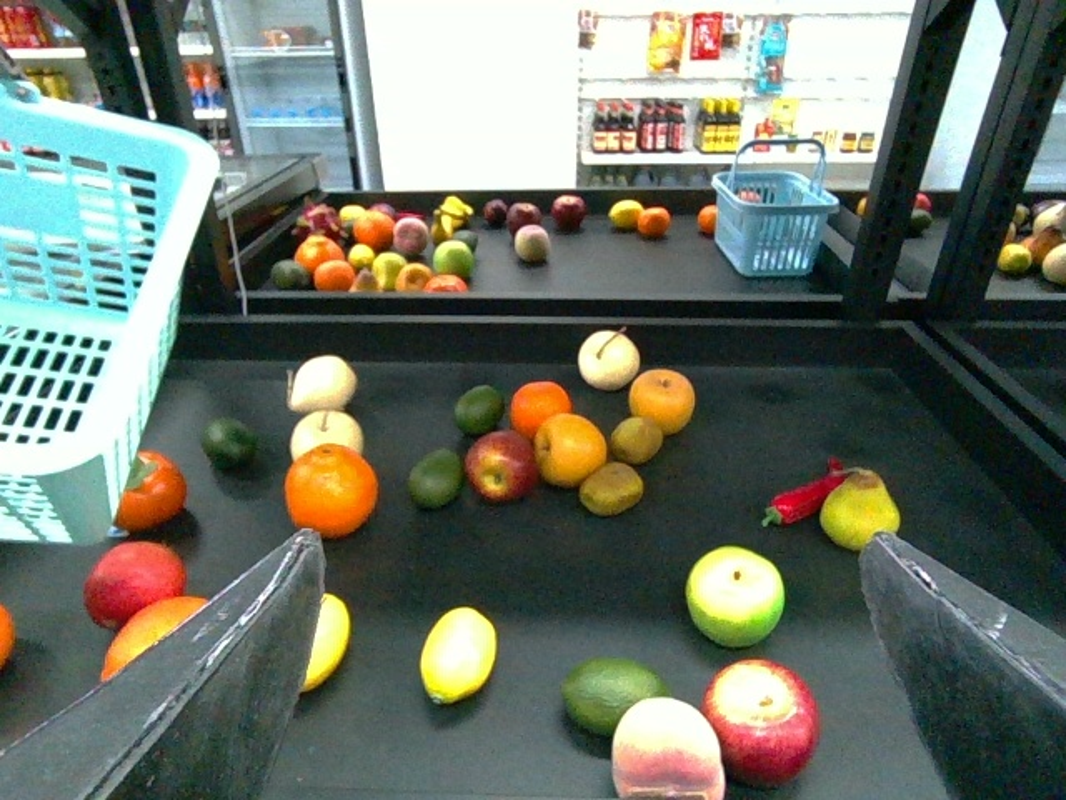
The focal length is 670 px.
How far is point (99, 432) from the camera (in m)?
0.344
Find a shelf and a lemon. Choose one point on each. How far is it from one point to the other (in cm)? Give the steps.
Shelf: at (767, 417), depth: about 90.5 cm
Lemon: at (458, 654), depth: about 53.0 cm
Difference across the image: about 42.1 cm
Depth difference = 90.5 - 53.0 = 37.5 cm
Distance = sqrt(difference across the image^2 + depth difference^2) = sqrt(42.1^2 + 37.5^2) = 56.4 cm
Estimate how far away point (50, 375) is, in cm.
52.5
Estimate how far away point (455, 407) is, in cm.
93.5
